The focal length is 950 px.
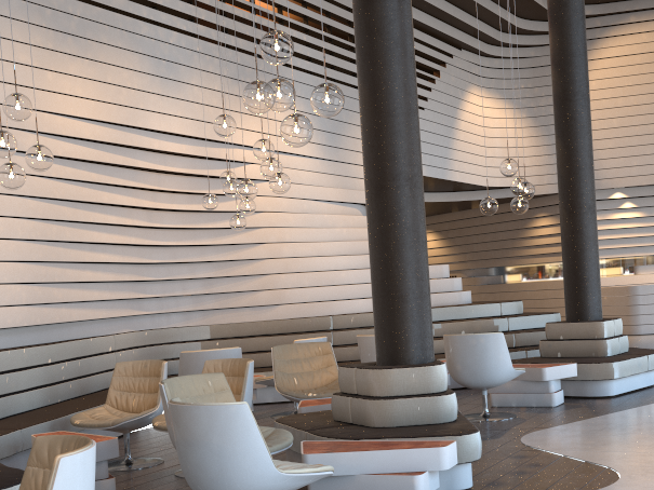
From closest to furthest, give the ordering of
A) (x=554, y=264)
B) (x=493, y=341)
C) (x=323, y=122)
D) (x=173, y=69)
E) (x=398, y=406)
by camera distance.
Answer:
1. (x=398, y=406)
2. (x=493, y=341)
3. (x=173, y=69)
4. (x=323, y=122)
5. (x=554, y=264)

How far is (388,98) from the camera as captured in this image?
599 centimetres

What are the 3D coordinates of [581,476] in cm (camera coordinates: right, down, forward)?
(152, 138, 558)

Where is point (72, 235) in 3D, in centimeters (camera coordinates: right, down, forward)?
(-228, -8, 863)

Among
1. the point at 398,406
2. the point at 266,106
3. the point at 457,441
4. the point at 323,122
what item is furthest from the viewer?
the point at 323,122

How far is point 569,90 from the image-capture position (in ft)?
32.4

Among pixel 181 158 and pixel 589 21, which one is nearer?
pixel 181 158

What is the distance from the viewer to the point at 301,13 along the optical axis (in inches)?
481

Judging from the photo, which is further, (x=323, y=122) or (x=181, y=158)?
(x=323, y=122)

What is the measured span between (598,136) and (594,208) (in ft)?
26.5

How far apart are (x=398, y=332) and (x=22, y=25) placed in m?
4.35

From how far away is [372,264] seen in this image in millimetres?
6062

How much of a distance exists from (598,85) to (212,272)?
969cm

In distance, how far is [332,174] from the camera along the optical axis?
41.1 feet

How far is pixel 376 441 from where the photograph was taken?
5.14 m

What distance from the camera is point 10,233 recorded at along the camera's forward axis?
779 centimetres

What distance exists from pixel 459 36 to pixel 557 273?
5538mm

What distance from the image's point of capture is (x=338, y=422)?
20.0 ft

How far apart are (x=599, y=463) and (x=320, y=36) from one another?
810cm

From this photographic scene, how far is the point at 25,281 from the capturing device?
26.1ft

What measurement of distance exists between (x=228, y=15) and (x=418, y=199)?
18.3ft

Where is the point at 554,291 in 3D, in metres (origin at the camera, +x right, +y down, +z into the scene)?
(4.50, 0.94, 18.82)

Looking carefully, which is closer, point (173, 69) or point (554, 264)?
point (173, 69)
